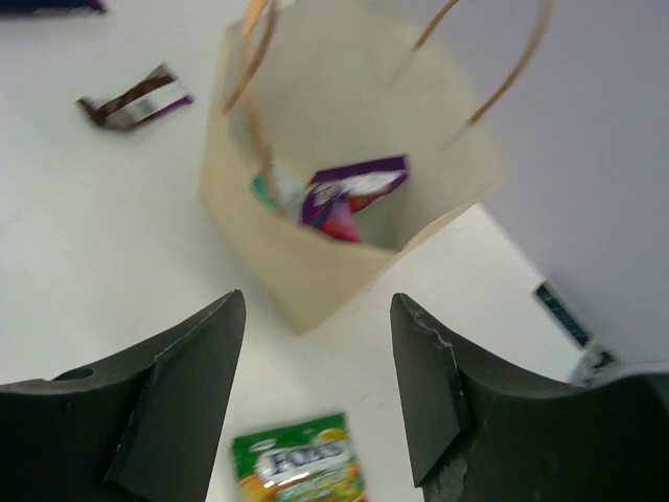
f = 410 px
In this image, the point at x=582, y=312 is behind the point at x=243, y=396 by roughly 0.163 metres.
Between the point at x=582, y=312 and the point at x=424, y=234, the distance is 0.454 metres.
The camera sees the point at x=424, y=234 at a depth of 0.276 metres.
The distance from the point at x=499, y=164 to the point at x=471, y=474 is 0.285 metres.
From the camera, the point at x=499, y=164 is more distant than the point at x=471, y=474 by 0.243 metres.
Seen from the camera, the point at x=302, y=49 lies at a depth of 0.344 metres.
The point at x=138, y=269 appears at a camera distance of 0.447 metres.
Between the point at x=302, y=49 and the point at x=243, y=396, the distance is 0.344 metres.
